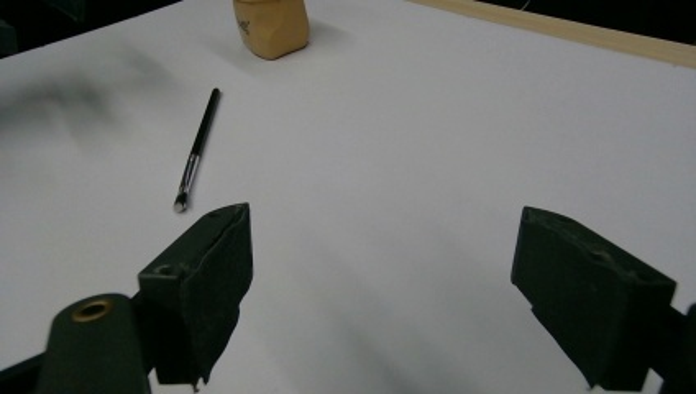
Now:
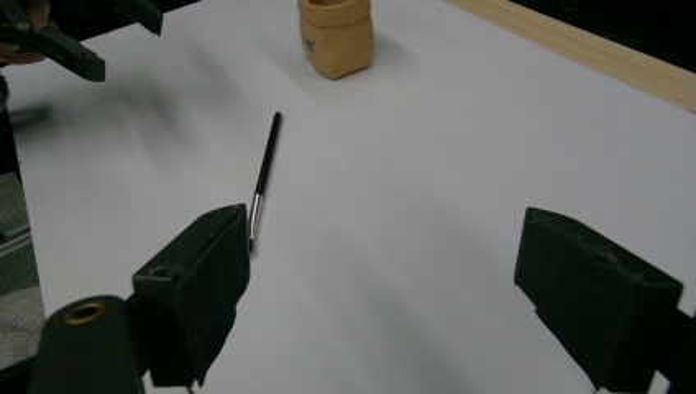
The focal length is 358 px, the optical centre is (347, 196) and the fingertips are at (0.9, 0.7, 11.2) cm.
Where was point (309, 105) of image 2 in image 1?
[246, 82]
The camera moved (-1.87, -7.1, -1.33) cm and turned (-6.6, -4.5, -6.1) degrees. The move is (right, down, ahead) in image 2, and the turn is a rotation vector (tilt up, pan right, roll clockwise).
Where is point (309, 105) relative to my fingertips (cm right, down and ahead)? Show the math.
Same point in image 1: (246, 82)
Lens distortion: small
With the camera's turn undone = (246, 82) rotated by (6.6, 4.5, 6.1) degrees = (287, 28)
Parallax in y = 28 - 105 = -77 px
Pixels from centre = 28 - 196 = -168 px
Depth = (focal length × move down - pixels from centre × move ahead) / parallax = (358 × (-7.1) - (-168) × (-1.33)) / (-77) = (-2541.8 - 223.44) / (-77) = -2765.24 / (-77) = 35.9 cm
Right of the camera = (x - centre x) × depth / focal length = (309 - 347) × 35.9 / 358 = -3.8 cm
Down from the camera = (y - centre y) × depth / focal length = (105 - 196) × 35.9 / 358 = -9.1 cm
From the fingertips = (right, down, depth) - fingertips = (-3.8, -9.1, 35.9) - (0.9, 0.7, 11.2) = (-4.7, -9.8, 24.7) cm
If I closed now, would that point be between the fingertips? no
